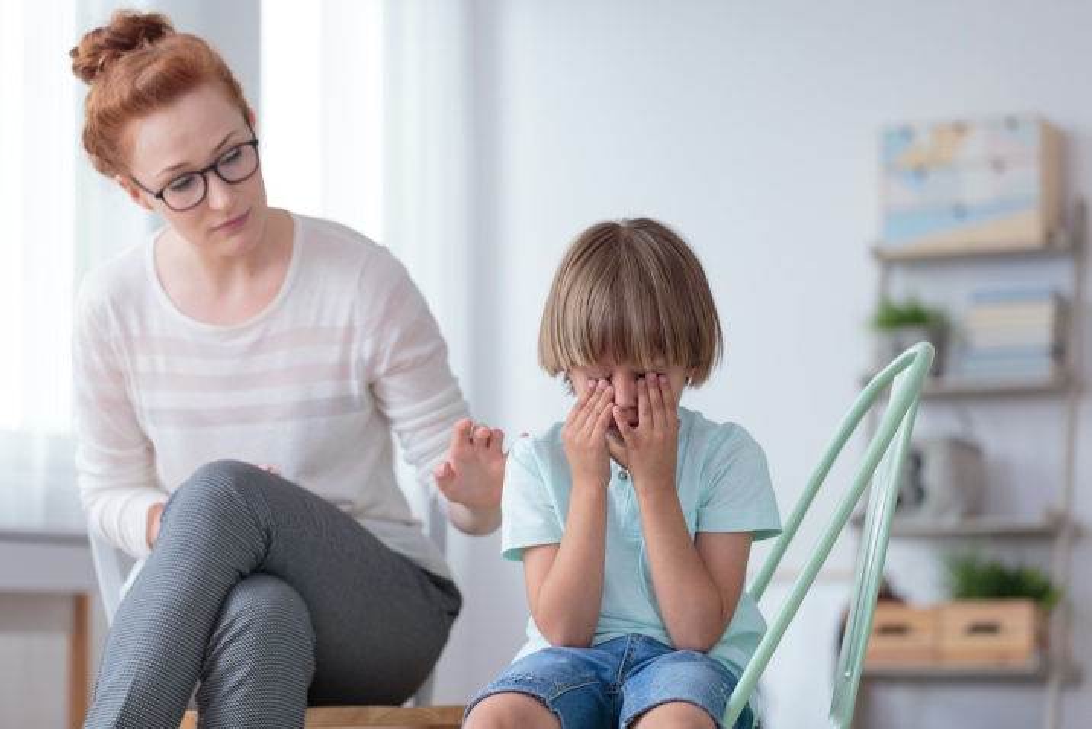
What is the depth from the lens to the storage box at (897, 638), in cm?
685.2
